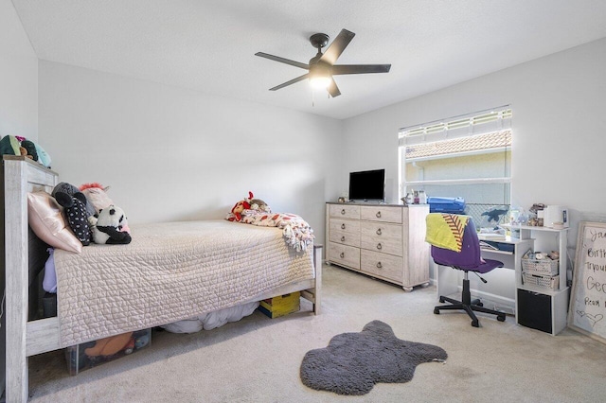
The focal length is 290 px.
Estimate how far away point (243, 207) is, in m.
3.496
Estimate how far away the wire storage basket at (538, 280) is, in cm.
238.5
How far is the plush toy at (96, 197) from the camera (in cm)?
218.9
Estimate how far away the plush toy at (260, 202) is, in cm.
360.7
